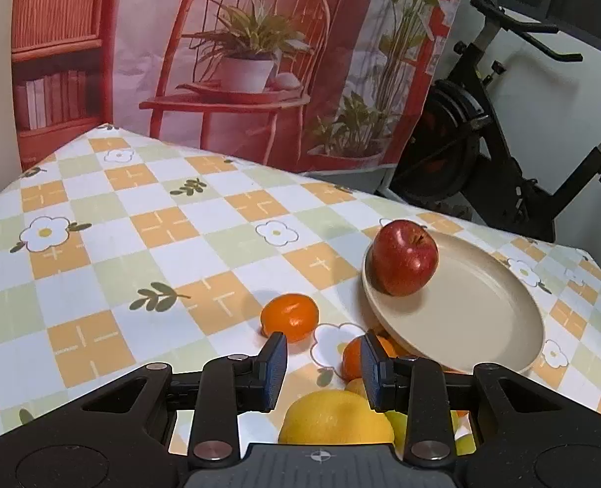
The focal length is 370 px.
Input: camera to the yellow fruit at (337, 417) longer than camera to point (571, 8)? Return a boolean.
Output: False
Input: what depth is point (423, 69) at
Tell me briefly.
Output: The depth of point (423, 69) is 1120 millimeters.
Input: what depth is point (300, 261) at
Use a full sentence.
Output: The estimated depth of point (300, 261) from the camera is 352 millimeters.
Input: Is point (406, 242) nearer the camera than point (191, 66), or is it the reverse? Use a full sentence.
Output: Of point (406, 242) and point (191, 66), the lower depth value goes to point (406, 242).
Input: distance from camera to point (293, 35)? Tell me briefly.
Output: Point (293, 35) sits 804 millimeters from the camera.
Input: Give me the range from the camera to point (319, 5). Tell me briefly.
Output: The distance between the lens and point (319, 5) is 782 millimeters.
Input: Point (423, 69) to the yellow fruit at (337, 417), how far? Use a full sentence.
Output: Measured in 3D, the distance from point (423, 69) to the yellow fruit at (337, 417) is 1236 millimeters.
